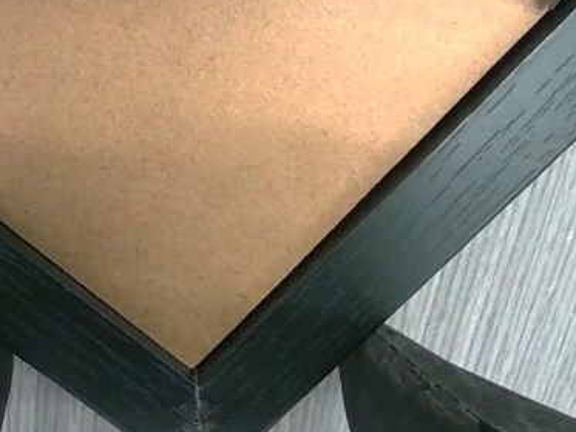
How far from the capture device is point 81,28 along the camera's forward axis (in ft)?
0.363

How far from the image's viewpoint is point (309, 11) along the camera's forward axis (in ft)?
0.374

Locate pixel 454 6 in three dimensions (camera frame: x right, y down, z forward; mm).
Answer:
(27, -35, 117)

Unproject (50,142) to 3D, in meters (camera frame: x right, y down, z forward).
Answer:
(-0.043, -0.013, 0.116)

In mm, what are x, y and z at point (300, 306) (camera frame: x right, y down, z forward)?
(2, 17, 127)

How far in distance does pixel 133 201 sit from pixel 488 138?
0.063 metres

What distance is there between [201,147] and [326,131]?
2.2 cm

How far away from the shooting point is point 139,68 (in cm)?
11.4

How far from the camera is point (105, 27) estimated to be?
0.111 metres

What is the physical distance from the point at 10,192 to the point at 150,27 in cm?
4.0

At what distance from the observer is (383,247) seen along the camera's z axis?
12.5 centimetres

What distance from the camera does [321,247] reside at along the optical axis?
126 millimetres

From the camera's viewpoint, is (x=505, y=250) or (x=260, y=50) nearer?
(x=260, y=50)

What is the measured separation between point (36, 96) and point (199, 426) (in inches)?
2.81

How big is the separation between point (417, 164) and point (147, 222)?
50 mm

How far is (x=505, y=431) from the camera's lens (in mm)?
82

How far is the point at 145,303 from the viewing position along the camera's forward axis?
0.128 metres

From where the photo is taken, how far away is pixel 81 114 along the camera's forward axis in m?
0.115

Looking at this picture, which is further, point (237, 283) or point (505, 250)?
point (505, 250)

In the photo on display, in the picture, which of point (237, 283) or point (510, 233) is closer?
point (237, 283)
